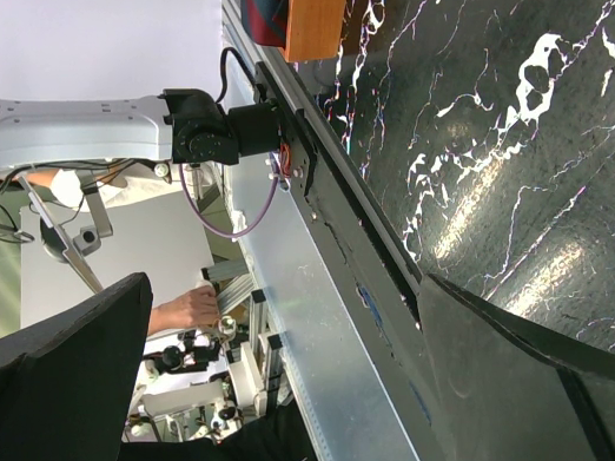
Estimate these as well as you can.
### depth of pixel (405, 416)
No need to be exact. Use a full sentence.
Relative to the camera, pixel (405, 416) sits at a depth of 0.45 m.

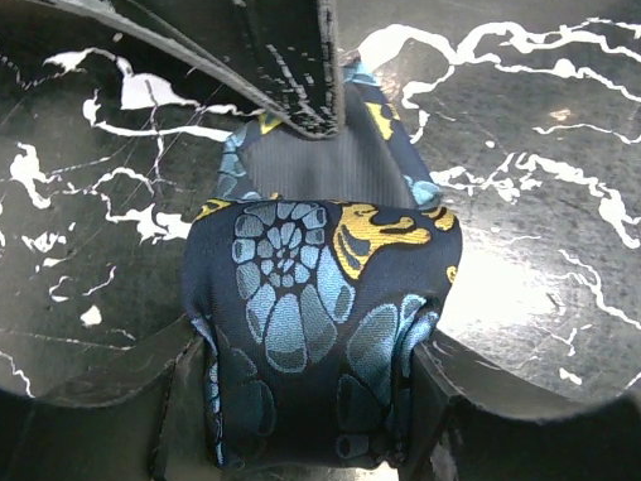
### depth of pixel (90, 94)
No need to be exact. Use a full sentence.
Relative to the camera, pixel (90, 94) sits at a depth of 0.17 m.

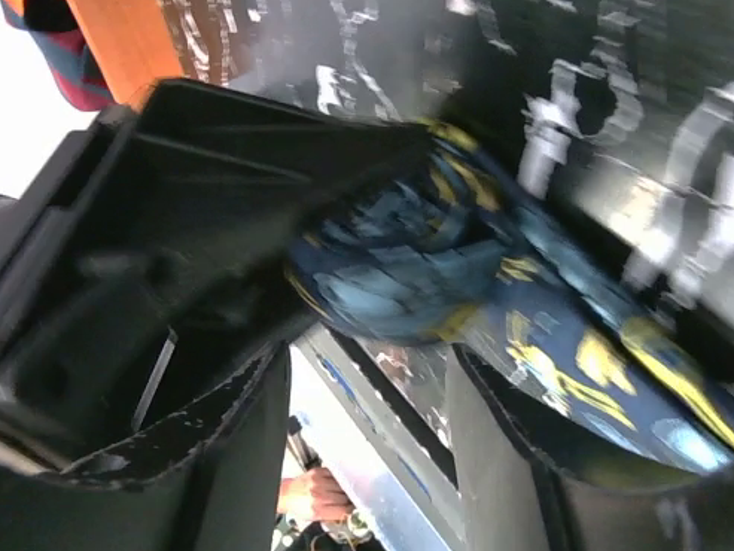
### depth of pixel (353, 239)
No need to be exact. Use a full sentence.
Relative to the camera, pixel (353, 239) sits at a depth of 0.15 m.

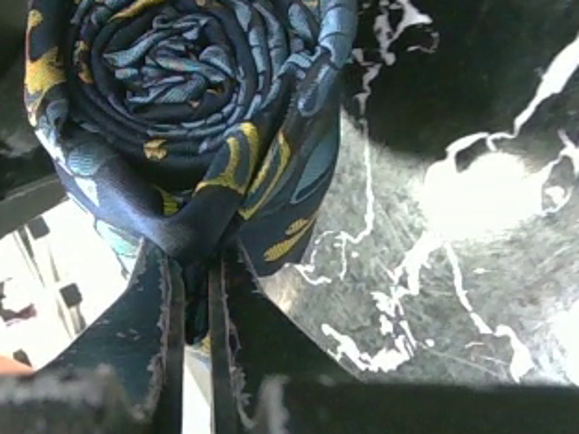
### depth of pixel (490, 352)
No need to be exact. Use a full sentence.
Relative to the camera, pixel (490, 352) sits at a depth of 0.18 m.

